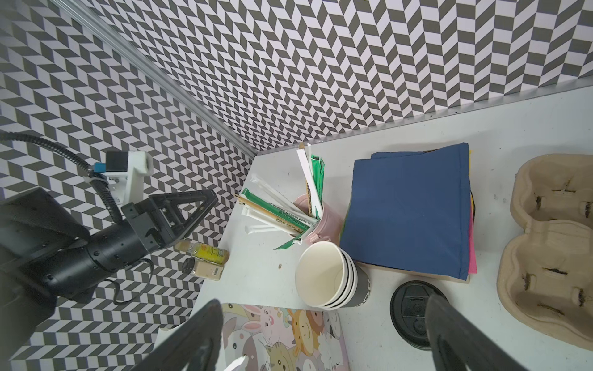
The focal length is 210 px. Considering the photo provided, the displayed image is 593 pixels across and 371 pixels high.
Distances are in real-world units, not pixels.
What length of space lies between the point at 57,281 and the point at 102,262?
1.83 inches

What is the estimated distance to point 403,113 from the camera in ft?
1.682

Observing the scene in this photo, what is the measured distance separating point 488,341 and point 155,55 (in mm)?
796

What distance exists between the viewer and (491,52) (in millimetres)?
361

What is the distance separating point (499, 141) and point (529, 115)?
67 mm

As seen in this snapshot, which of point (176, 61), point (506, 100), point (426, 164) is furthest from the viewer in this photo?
point (176, 61)

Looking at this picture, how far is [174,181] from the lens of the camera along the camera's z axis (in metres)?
0.712

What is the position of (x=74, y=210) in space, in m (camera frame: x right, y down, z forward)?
(-0.569, 0.047, 0.515)

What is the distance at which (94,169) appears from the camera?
0.271 meters

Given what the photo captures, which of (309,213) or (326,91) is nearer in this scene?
(309,213)

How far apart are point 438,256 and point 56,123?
83.2cm

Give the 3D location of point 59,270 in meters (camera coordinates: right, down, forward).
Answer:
(-0.291, 0.090, 0.247)

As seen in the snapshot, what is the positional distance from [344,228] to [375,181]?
107 mm

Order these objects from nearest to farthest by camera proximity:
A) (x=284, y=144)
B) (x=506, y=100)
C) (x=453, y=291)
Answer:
1. (x=453, y=291)
2. (x=506, y=100)
3. (x=284, y=144)

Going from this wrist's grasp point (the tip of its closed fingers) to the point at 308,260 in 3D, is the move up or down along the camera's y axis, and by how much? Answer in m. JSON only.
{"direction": "down", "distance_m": 0.055}

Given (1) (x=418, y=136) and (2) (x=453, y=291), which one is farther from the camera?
(1) (x=418, y=136)

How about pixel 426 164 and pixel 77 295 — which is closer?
pixel 77 295

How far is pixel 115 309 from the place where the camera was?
566mm

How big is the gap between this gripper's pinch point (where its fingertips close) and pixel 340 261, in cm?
22.8

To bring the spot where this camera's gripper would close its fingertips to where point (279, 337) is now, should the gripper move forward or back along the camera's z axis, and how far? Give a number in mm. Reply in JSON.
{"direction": "forward", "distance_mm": 143}

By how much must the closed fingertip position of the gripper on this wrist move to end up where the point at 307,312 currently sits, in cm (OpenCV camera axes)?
(0.1, 12.0, 21.5)

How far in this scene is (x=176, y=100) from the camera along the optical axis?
709mm

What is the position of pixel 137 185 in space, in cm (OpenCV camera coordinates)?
(-22.8, -0.5, 28.4)

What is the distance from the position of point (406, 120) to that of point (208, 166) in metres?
0.686

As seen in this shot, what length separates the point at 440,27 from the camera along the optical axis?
35.2 centimetres

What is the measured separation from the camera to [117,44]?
21.99 inches

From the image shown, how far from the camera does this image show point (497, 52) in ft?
1.177
